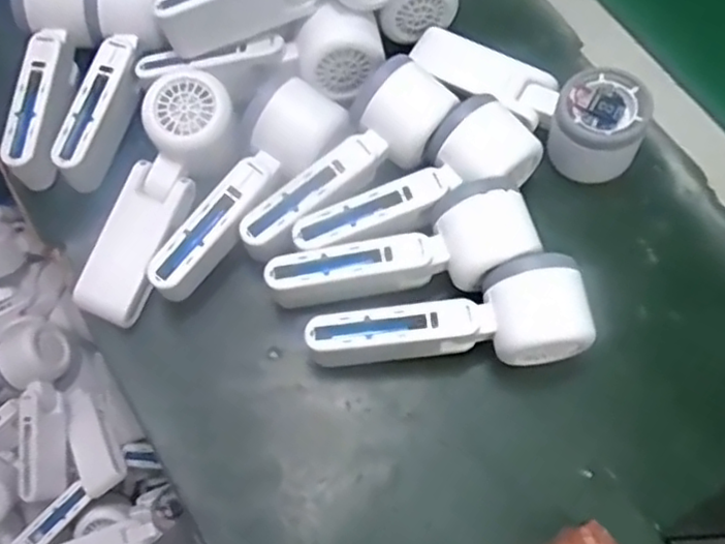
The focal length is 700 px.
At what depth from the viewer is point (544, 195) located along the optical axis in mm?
485

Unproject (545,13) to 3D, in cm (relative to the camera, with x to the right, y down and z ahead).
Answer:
(13.6, -19.1, 54.1)

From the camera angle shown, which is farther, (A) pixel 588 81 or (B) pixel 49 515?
(B) pixel 49 515

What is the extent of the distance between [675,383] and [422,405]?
0.157 metres

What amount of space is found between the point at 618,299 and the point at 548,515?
14.6cm

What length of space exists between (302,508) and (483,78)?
304 millimetres

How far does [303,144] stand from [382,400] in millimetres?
174

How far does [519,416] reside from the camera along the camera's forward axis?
43.0 centimetres

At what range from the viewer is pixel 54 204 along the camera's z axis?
19.17 inches

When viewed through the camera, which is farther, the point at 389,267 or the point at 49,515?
the point at 49,515

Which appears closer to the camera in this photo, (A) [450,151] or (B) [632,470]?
(B) [632,470]

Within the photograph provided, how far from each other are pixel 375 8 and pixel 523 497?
326mm

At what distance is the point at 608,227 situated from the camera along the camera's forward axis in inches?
18.83

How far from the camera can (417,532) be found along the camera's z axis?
0.401 meters

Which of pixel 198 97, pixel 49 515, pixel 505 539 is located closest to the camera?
pixel 505 539

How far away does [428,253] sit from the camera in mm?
425

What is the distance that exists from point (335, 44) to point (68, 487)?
18.58 inches

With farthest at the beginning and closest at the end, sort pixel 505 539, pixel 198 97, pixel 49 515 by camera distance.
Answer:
1. pixel 49 515
2. pixel 198 97
3. pixel 505 539

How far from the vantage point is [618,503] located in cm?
40.6

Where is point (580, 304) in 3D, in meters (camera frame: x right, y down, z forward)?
(0.125, 0.019, 0.405)

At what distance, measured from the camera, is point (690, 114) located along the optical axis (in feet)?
1.639

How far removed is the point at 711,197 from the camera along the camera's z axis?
0.477 metres

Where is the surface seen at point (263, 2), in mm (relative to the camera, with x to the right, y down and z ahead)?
(-65, -175, 469)
